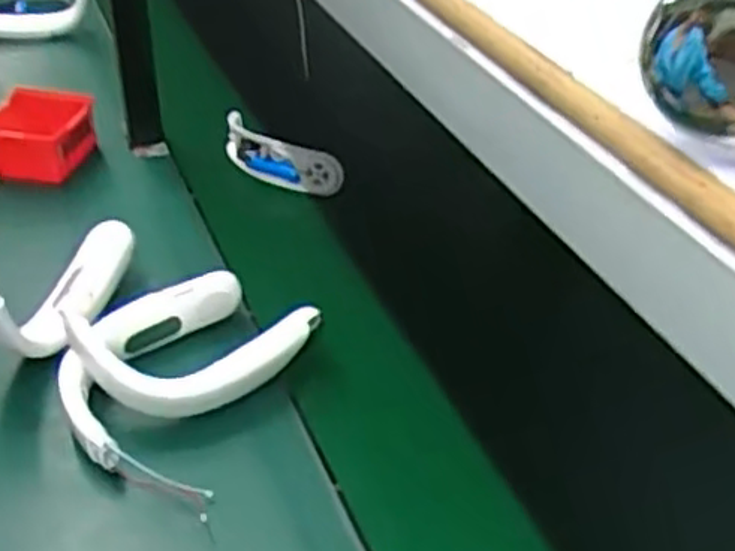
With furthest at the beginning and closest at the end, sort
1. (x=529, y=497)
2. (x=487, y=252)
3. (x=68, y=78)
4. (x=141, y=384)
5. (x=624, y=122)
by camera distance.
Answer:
(x=68, y=78)
(x=487, y=252)
(x=529, y=497)
(x=141, y=384)
(x=624, y=122)

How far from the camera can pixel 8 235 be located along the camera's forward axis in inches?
38.77

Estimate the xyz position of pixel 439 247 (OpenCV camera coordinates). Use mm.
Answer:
(86, -33, 1099)

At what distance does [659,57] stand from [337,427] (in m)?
0.61

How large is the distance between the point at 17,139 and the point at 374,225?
43.1cm

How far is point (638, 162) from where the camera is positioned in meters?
0.29

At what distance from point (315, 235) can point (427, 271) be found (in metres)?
0.16

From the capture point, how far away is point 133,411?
2.568 ft

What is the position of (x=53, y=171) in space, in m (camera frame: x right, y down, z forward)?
(-0.386, -0.128, 1.107)

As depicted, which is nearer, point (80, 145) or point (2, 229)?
point (2, 229)

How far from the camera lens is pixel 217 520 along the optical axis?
70.6cm

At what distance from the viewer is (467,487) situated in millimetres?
758

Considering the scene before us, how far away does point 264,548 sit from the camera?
26.66 inches

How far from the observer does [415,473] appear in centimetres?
77.8

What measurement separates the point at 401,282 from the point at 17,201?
0.47m

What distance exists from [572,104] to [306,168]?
0.82m

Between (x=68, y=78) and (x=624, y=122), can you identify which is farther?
(x=68, y=78)

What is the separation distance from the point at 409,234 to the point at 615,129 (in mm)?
787

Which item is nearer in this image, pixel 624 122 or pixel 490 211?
pixel 624 122

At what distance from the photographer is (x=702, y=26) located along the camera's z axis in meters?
0.27

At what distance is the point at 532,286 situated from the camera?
115.1 cm

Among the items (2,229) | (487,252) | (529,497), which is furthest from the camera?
(487,252)

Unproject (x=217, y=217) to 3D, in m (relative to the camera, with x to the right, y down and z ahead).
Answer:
(-0.198, -0.076, 1.197)
